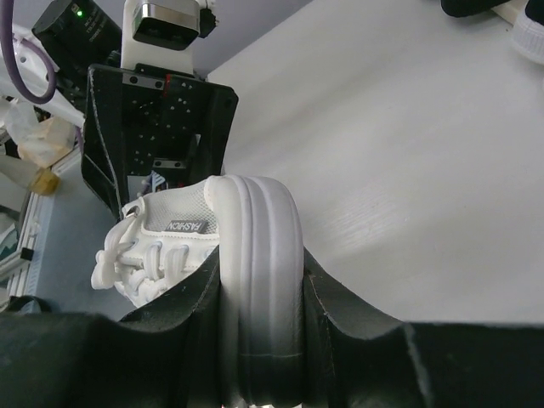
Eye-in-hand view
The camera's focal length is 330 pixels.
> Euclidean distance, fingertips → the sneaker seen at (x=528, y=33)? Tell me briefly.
Close to 0.373 m.
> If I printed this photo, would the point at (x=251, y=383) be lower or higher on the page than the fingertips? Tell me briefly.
The point at (x=251, y=383) is lower in the photo.
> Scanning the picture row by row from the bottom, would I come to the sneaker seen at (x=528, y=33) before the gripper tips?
No.
